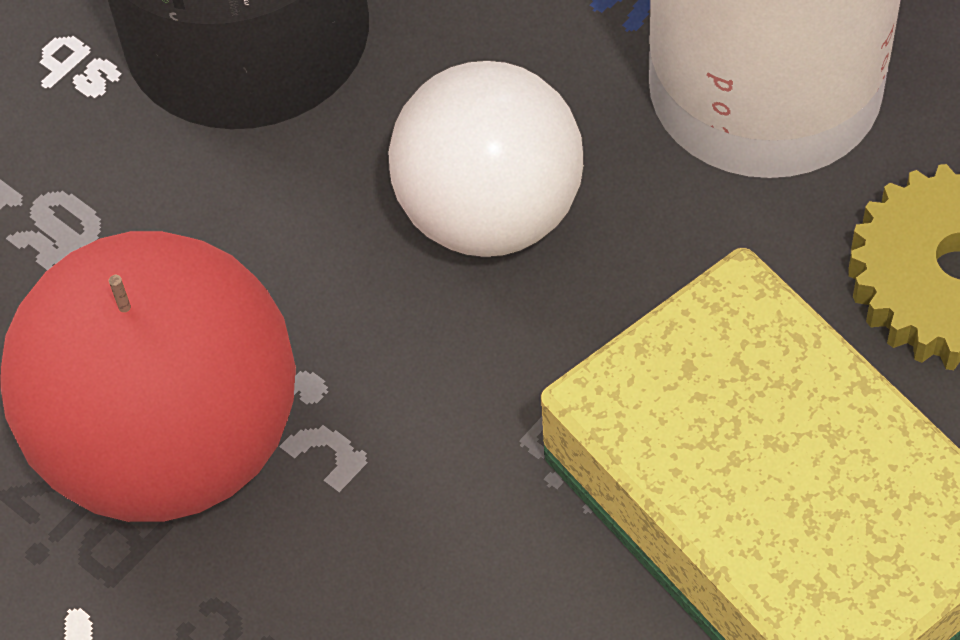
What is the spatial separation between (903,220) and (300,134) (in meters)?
0.14

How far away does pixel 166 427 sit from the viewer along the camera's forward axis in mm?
440

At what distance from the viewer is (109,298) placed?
0.45 metres

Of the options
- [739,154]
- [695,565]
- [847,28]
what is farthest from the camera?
[739,154]

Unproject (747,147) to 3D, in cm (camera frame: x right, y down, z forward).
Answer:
(6.0, -3.9, 51.0)

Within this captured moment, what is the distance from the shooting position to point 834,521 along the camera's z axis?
442mm

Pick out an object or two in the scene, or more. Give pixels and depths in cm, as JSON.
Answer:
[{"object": "ball", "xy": [486, 158], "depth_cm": 47.8}]

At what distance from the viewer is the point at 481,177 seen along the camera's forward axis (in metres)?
0.48

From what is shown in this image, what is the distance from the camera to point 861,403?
0.46 m

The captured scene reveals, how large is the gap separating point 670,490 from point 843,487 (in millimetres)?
34

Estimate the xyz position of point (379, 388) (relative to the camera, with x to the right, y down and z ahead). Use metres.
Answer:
(-0.022, 0.015, 0.495)

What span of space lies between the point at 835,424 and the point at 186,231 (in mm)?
159

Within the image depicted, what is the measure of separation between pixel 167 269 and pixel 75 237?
0.08 meters

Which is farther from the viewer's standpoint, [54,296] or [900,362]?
[900,362]

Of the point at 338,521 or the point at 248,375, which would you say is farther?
the point at 338,521

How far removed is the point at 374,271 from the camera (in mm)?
511

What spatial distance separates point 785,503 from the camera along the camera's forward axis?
0.45m

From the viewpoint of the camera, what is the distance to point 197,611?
47.0 centimetres
